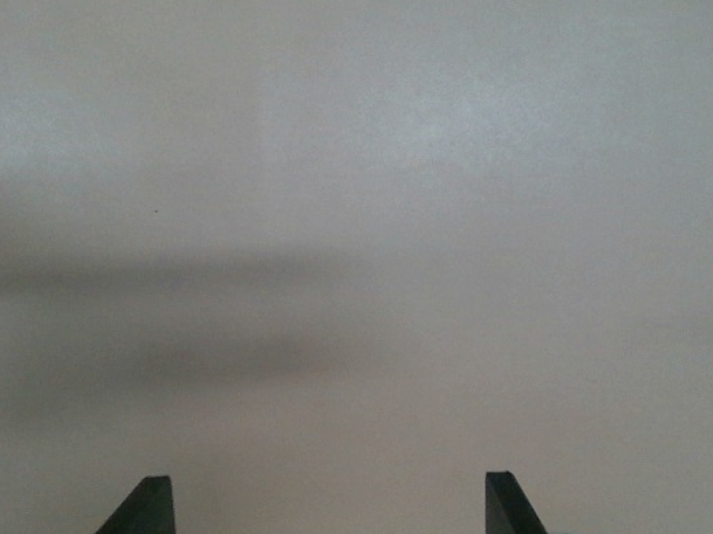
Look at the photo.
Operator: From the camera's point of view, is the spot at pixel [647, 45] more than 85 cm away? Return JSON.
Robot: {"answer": false}
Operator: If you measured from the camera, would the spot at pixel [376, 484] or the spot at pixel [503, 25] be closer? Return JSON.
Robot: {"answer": "spot at pixel [503, 25]"}
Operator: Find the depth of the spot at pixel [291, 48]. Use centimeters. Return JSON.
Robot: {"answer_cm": 51.7}
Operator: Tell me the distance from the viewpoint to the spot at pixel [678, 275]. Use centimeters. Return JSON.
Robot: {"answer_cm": 54.5}
